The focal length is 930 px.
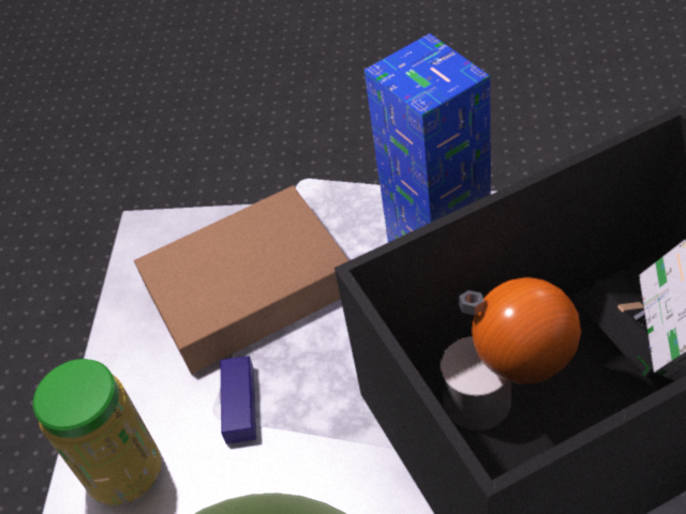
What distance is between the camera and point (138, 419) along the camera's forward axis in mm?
712

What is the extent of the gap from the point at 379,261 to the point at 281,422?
19.3cm

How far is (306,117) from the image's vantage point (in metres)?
2.40

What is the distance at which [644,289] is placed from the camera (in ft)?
2.15

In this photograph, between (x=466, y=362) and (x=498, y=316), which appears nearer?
(x=498, y=316)

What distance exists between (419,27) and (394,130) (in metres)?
1.94

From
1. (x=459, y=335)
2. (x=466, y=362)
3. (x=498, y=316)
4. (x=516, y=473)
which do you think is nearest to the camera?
(x=516, y=473)

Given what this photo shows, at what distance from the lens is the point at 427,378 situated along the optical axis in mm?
780

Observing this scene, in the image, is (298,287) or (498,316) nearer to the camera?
(498,316)

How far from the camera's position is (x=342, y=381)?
79.2 cm

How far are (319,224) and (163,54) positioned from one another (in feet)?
6.38

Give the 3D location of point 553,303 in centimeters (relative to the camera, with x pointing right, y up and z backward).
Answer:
(14.9, -3.3, -65.8)

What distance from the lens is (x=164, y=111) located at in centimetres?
249.0

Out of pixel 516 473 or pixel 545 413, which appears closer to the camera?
pixel 516 473

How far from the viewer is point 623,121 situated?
2247 millimetres

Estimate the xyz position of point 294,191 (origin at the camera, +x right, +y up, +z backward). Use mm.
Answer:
(-47, 63, -890)

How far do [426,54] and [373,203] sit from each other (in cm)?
23.0

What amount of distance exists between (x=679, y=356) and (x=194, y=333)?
39.6 cm

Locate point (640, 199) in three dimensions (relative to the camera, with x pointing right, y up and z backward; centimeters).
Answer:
(24.4, 4.7, -76.2)

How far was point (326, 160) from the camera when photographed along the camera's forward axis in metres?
2.29

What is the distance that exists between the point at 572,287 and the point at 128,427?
39.2 cm

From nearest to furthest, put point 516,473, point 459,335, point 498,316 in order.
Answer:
point 516,473, point 498,316, point 459,335

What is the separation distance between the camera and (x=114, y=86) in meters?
2.59
